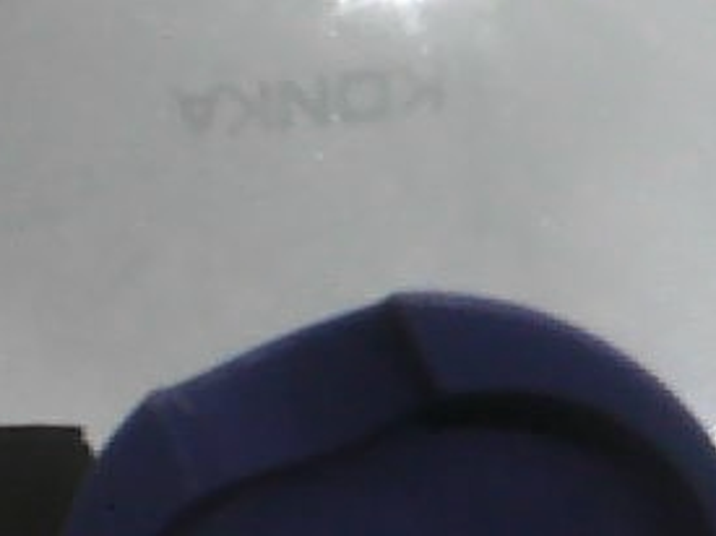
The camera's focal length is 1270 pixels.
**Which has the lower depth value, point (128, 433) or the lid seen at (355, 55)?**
Point (128, 433) is the nearer one.

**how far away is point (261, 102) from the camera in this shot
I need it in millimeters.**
It's about 162 mm away.

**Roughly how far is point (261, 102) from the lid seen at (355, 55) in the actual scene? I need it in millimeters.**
About 13 mm apart.

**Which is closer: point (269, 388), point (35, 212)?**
Point (269, 388), I think.

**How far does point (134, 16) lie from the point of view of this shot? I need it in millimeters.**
Approximately 160 mm.

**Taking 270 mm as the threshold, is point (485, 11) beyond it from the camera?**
No

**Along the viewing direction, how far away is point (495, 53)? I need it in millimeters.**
Estimated at 161 mm.

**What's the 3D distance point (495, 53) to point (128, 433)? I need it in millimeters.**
Roughly 88 mm.

